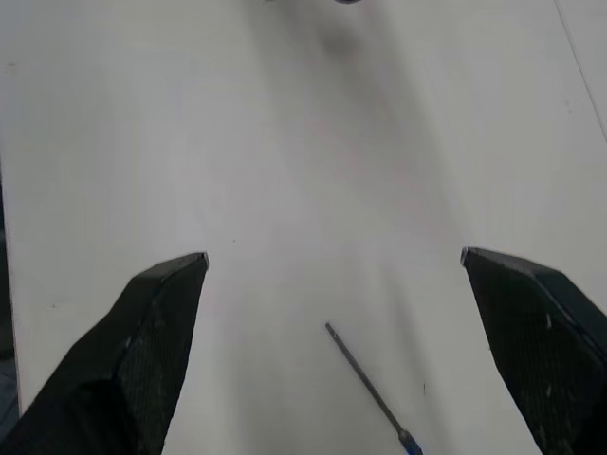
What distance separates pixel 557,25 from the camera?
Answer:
29.3 centimetres
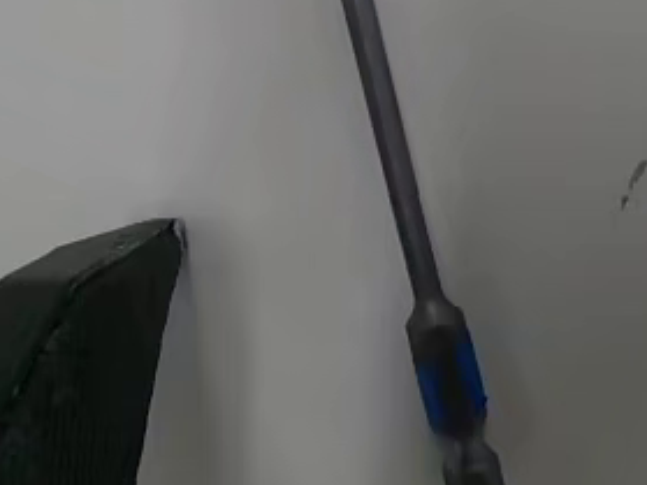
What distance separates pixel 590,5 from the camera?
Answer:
9.5 centimetres
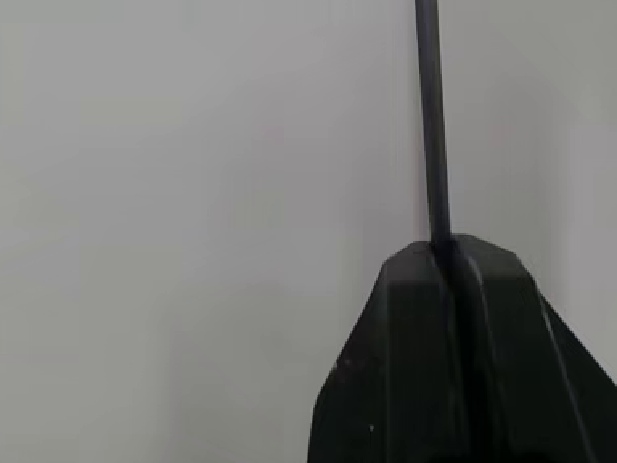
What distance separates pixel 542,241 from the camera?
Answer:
10.8 centimetres
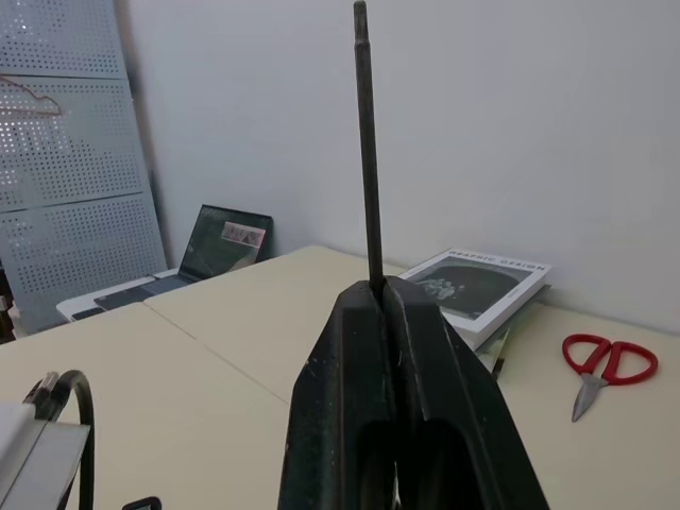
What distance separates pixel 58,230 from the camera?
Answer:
128.3 centimetres
